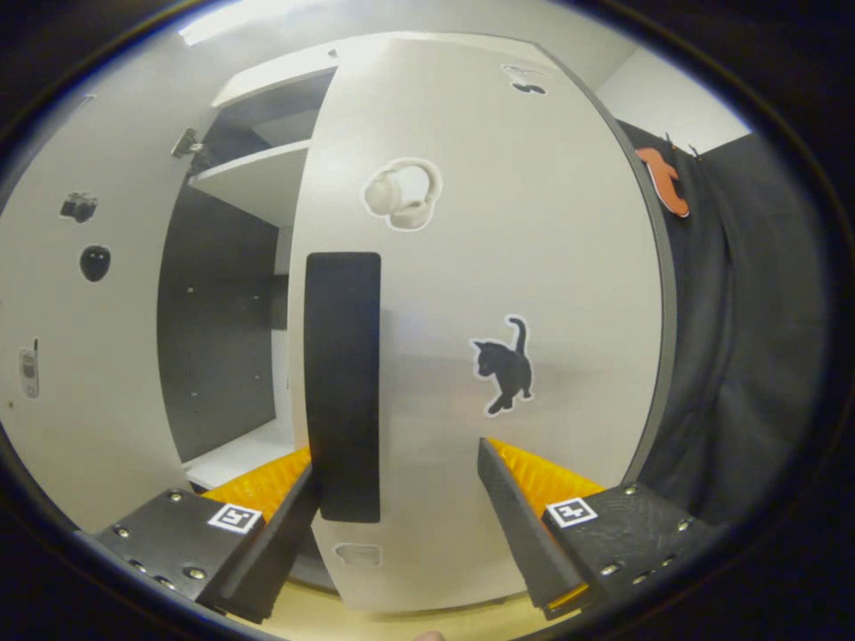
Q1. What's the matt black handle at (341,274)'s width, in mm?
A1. around 32 mm

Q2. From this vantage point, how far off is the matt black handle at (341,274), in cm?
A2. around 11.9 cm

